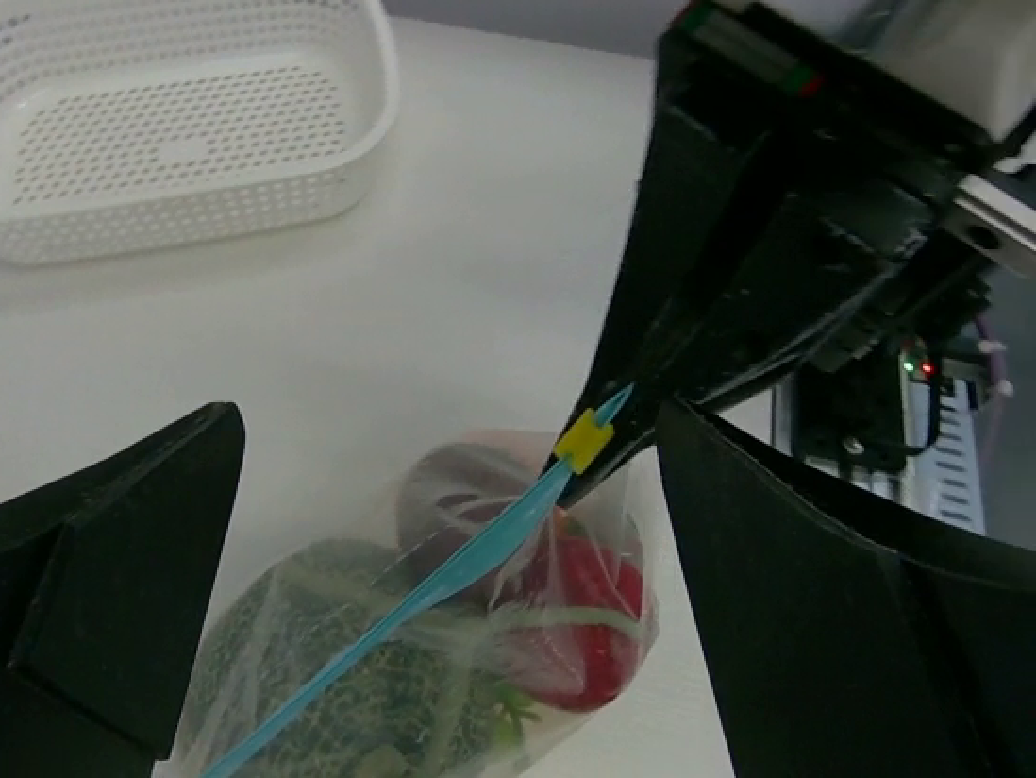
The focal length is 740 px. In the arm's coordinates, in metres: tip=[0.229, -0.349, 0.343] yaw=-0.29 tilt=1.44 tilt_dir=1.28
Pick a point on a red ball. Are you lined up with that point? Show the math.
Red ball: at (593, 597)
Going straight down, the gripper lands at: (465, 662)
Gap right in the picture ≈ 0.048 m
Gap up in the picture ≈ -0.004 m
Picture right, in the arm's axes = (cos(yaw), sin(yaw)) = (cos(-0.29), sin(-0.29)) = (0.958, -0.286)
Picture up, in the arm's axes = (-sin(yaw), cos(yaw)) = (0.286, 0.958)
Move = gap right · picture right + gap up · picture up = 0.048 · (0.958, -0.286) + (-0.004) · (0.286, 0.958) = (0.045, -0.018) m
New position = tip + move = (0.229, -0.349) + (0.045, -0.018) = (0.274, -0.367) m
Distance to move = √(0.045² + (-0.018)²) = 0.048 m
Lined up (within 0.02 m)? 0.048 ≥ 0.02, so no
